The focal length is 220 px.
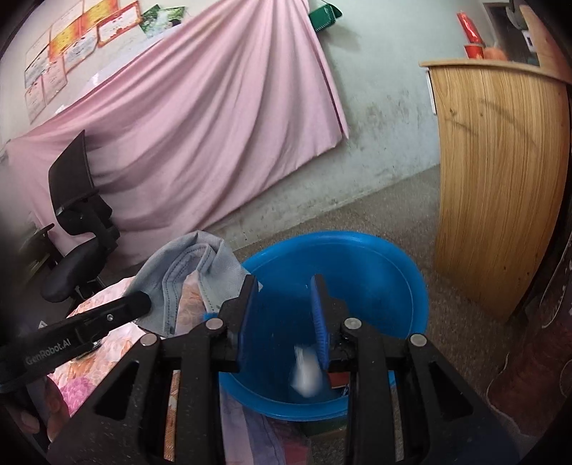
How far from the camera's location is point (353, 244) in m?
0.312

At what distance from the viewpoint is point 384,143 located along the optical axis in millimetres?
1199

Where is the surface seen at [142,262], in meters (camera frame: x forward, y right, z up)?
(1.052, -0.790, -0.193)

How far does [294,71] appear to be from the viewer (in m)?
0.845

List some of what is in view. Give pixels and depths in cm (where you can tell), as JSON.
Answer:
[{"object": "pink curtain", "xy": [197, 125], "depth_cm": 87.5}, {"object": "concrete floor", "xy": [386, 215], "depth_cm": 109.9}, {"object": "blurred white scrap", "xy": [306, 372]}, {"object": "wooden cabinet", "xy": [501, 179]}, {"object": "black office chair", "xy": [75, 222]}, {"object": "grey cloth", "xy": [186, 272]}]

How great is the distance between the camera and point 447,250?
0.593 meters

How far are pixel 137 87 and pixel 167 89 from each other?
161mm

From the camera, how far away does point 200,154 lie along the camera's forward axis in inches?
36.80

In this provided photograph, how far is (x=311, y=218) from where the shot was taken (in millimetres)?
1295

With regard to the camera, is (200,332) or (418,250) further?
(418,250)

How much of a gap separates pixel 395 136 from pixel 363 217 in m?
0.602

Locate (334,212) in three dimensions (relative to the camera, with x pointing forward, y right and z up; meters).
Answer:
(1.281, 0.312, 0.093)

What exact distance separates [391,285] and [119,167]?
3.765 feet

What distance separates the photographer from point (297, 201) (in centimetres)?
122.7

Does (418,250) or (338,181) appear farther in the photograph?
(338,181)

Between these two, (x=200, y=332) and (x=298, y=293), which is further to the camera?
(x=298, y=293)

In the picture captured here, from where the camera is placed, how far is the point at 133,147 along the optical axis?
2.687ft

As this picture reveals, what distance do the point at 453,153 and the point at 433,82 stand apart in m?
0.200
